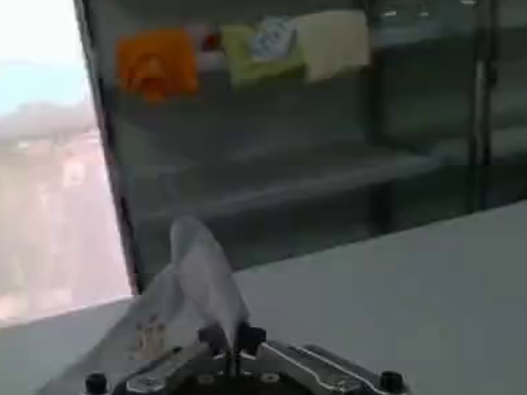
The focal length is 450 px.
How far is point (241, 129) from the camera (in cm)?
150.1
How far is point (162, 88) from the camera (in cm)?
103.5
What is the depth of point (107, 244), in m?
1.70
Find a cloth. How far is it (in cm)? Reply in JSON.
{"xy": [334, 30], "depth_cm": 110.9}
